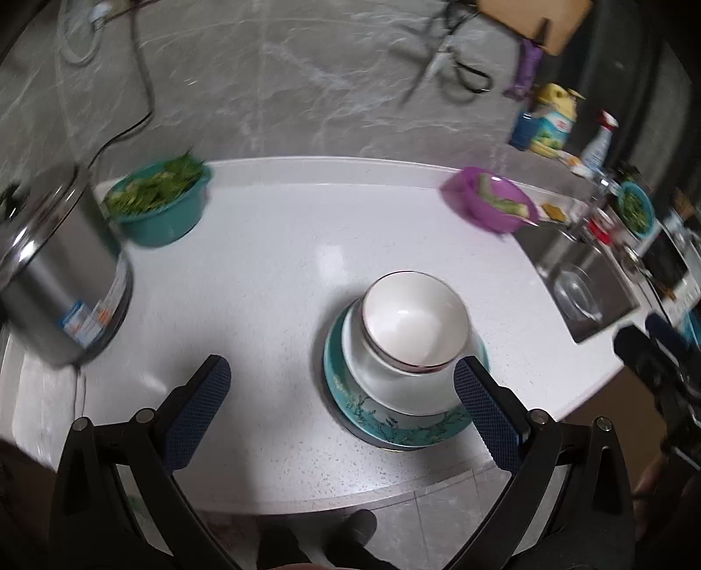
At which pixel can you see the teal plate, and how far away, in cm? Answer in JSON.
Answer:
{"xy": [377, 425], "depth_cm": 25.5}

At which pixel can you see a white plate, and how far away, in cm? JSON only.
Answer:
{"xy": [386, 387], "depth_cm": 23.7}

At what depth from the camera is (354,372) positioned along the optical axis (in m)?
0.24

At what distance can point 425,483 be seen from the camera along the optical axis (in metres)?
0.24

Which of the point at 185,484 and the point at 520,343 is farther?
the point at 520,343

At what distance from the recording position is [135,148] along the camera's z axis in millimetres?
392

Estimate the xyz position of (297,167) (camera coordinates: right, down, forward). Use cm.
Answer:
(-9.5, -24.5, 52.9)

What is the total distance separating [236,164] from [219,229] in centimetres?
15.9

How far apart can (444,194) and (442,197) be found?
0.01m

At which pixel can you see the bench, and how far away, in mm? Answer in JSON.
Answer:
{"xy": [271, 279], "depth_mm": 394}

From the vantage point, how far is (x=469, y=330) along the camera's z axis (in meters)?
0.25

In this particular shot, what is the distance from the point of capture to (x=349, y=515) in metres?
0.78

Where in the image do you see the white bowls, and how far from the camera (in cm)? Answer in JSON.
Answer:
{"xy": [415, 326], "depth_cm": 30.6}

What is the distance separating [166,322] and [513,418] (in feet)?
1.31

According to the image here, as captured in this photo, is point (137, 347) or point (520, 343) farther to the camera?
point (520, 343)

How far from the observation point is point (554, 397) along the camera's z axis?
1.039 feet

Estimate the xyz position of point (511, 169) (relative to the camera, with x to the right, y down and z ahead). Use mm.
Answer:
(487, -326, 617)

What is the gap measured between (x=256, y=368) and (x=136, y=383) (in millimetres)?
173

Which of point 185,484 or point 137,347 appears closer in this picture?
point 185,484

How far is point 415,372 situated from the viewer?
23.4cm

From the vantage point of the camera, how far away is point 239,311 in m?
0.35
